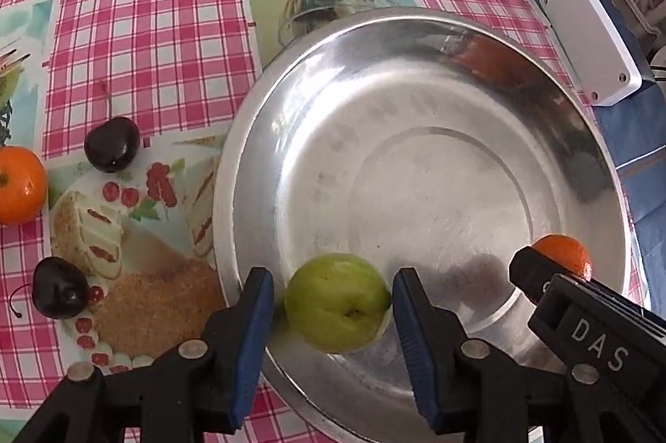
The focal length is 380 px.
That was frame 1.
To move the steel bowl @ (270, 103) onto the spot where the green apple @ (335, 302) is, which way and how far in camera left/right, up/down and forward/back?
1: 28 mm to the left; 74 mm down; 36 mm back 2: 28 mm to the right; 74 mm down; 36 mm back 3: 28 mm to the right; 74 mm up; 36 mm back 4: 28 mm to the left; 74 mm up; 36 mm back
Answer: 2
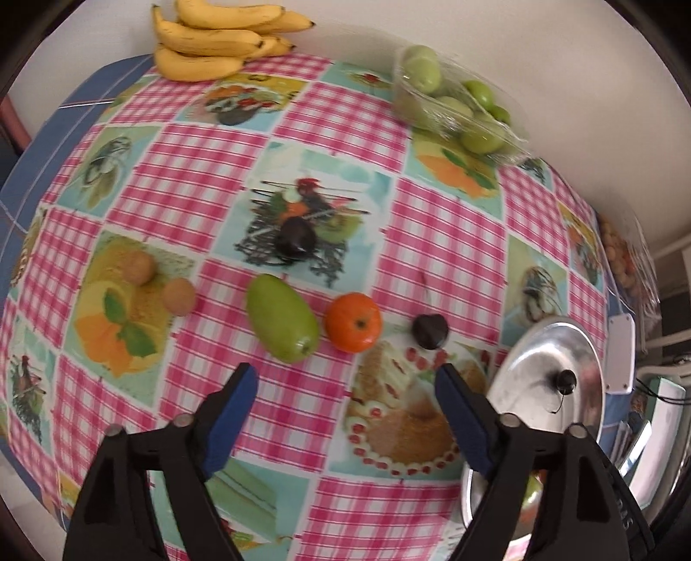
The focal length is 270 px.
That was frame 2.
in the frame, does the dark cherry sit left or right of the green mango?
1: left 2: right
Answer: 2
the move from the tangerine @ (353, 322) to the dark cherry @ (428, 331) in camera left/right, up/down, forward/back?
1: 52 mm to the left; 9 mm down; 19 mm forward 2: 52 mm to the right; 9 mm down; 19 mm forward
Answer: 2
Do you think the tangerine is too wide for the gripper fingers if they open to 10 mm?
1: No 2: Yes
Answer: 2
